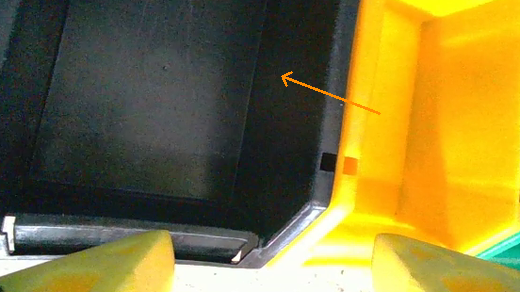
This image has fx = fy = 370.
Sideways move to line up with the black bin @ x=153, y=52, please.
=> 6.1 centimetres to the left
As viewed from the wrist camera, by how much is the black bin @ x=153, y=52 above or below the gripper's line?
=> 1.8 centimetres up
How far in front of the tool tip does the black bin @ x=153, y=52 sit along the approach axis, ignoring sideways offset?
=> about 11.2 centimetres
